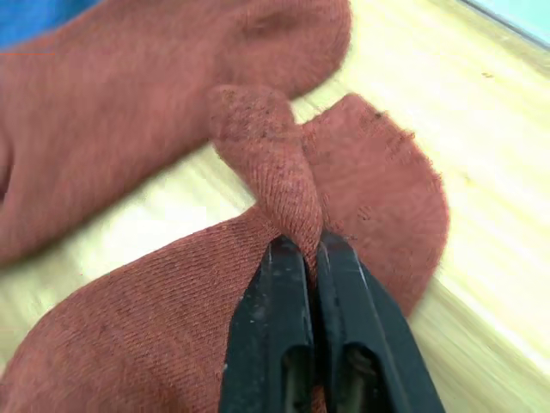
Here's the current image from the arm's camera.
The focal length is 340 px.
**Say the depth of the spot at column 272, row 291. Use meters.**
0.069 m

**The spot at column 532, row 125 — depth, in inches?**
5.4 in

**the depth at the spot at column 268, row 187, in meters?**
0.096 m

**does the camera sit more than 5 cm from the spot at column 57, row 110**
yep

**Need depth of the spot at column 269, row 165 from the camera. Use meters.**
0.099 m

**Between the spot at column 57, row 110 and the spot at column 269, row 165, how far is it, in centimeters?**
8.7 cm

